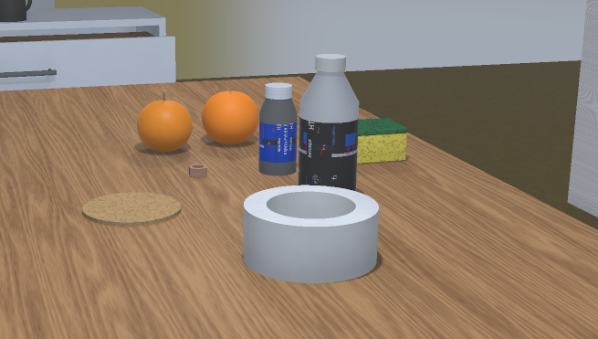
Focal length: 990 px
Q1. What's the camera depth reading for the nut at (198, 171)? Report lengths in cm.
A1. 107.4cm

Q2. How far does the camera sit from the spot at (343, 237)? Report lengths in cm.
A2. 79.0cm

Q3. In this picture, how far from the camera is the bottle at (278, 131)? Report lengths in cm.
A3. 107.7cm

Q4. How far from the camera would you say the spot at (94, 210) is? Report lengths in cm.
A4. 94.8cm

Q5. Give an estimate of the distance between the bottle at (278, 131) and the nut at (198, 171). Report lengths in cm.
A5. 9.7cm

